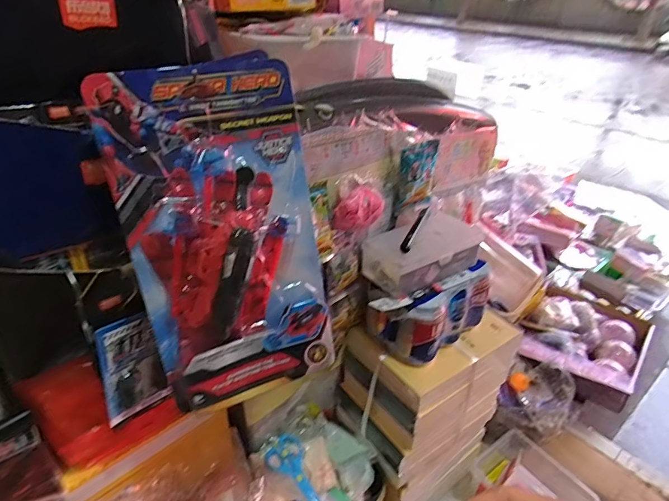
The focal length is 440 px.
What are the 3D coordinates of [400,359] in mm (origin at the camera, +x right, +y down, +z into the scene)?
(101, 167, 673)

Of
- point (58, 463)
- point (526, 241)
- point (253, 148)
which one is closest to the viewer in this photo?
point (253, 148)

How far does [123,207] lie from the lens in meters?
0.363

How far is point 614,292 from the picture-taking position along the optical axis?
1.566 metres

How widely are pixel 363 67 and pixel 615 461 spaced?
1005 millimetres

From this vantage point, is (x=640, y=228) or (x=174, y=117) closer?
(x=174, y=117)

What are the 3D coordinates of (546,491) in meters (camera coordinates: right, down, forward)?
(0.378, 0.430, 0.782)

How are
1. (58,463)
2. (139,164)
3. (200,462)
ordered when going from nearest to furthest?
(139,164) → (58,463) → (200,462)

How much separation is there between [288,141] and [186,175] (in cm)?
9.9

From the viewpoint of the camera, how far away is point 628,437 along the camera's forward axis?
120.4cm

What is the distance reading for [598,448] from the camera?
1.012 meters

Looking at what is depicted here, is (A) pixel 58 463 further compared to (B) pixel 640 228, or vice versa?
(B) pixel 640 228

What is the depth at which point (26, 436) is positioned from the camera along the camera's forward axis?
42.8 cm

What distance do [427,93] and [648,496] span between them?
946 millimetres

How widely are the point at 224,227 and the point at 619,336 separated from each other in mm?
1218

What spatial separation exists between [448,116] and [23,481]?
2.320ft

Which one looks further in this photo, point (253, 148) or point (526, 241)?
point (526, 241)

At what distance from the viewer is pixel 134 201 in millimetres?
366

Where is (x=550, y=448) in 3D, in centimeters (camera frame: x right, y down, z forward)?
(49.1, 45.0, 99.8)

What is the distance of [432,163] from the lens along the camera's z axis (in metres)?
0.671

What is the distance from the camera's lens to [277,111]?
0.401 meters

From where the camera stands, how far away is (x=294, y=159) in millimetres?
417

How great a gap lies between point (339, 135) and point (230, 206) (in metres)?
0.221
